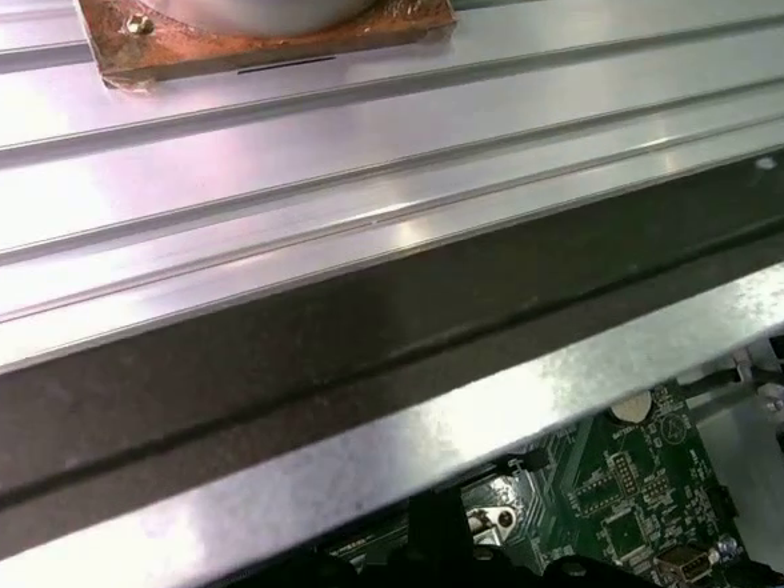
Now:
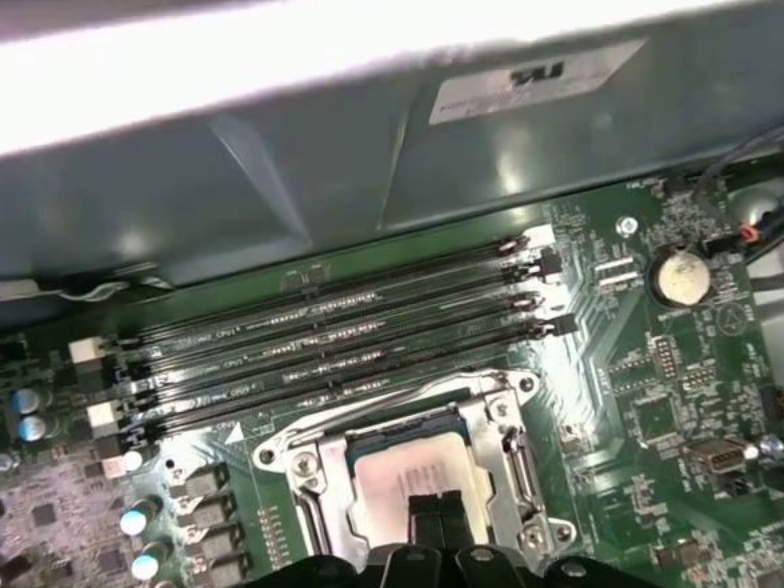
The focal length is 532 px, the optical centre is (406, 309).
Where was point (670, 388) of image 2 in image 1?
[632, 502]
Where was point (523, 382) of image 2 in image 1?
[501, 516]
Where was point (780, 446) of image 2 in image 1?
[734, 543]
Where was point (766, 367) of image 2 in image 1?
[708, 469]
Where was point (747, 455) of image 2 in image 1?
[711, 560]
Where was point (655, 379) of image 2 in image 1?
[618, 495]
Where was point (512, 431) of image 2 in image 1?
hidden
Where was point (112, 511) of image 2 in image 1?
out of view
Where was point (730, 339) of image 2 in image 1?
[674, 447]
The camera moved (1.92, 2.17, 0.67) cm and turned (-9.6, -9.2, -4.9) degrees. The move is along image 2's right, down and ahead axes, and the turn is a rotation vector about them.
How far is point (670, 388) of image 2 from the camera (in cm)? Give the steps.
Match in image 1: (632, 502)
Lens distortion: small
Without the rotation = (632, 502) rotated by (9.6, 9.2, 4.9) degrees = (712, 440)
Shift in y = 440 - 388 = 52 px
Pixels from centre = 440 - 309 = 131 px
Depth = (focal length * move down - pixels from centre * move ahead) / shift = (532 * 2.17 - 131 * 0.67) / 52 = (1154.44 - 87.77) / 52 = 1066.67 / 52 = 20.5 cm
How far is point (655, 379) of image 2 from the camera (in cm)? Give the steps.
Match in image 1: (618, 495)
Lens distortion: small
Without the rotation = (618, 495) rotated by (9.6, 9.2, 4.9) degrees = (697, 431)
Shift in y = 431 - 379 = 52 px
Pixels from centre = 431 - 309 = 122 px
Depth = (focal length * move down - pixels from centre * move ahead) / shift = (532 * 2.17 - 122 * 0.67) / 52 = (1154.44 - 81.74) / 52 = 1072.7 / 52 = 20.6 cm
